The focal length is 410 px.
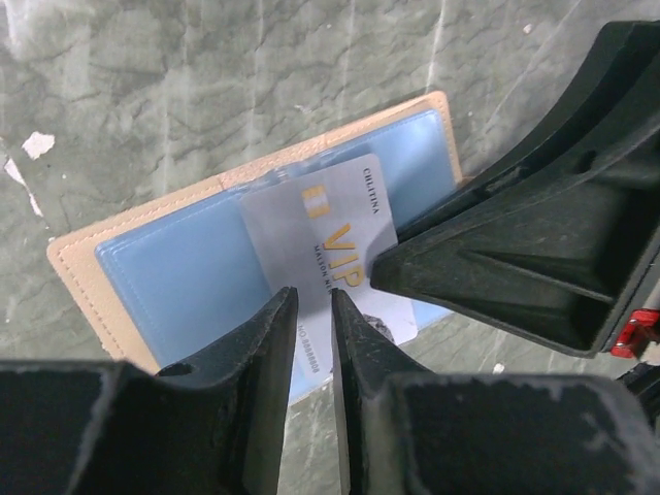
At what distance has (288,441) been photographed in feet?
0.61

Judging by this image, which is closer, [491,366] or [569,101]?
[569,101]

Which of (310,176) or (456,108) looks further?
(456,108)

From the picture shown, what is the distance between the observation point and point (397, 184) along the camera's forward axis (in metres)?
0.17

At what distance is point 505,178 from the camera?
0.478 feet

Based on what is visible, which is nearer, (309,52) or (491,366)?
(309,52)

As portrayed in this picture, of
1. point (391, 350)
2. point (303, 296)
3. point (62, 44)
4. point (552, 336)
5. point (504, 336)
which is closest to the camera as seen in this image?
point (391, 350)

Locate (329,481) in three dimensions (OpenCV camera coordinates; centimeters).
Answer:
(0.0, 11.8, 20.5)

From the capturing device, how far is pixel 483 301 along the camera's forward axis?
14.9 centimetres

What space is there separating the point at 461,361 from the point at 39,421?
8.63 inches

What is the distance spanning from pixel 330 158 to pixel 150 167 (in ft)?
0.21

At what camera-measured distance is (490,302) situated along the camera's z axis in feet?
0.49

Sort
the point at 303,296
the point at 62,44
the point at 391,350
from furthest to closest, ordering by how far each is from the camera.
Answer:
the point at 303,296, the point at 62,44, the point at 391,350

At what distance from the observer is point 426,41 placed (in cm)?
16.4

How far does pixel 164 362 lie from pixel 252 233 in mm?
60

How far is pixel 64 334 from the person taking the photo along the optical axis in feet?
0.45

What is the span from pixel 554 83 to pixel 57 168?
0.22m

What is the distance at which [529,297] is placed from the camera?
5.68 inches

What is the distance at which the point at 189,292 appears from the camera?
0.490 ft

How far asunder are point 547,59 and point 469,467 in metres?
0.22

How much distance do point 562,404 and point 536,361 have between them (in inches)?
9.88

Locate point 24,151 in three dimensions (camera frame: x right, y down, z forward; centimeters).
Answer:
(-9.1, -3.0, 12.0)

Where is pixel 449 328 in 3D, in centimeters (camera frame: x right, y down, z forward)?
(6.3, 4.1, 21.2)
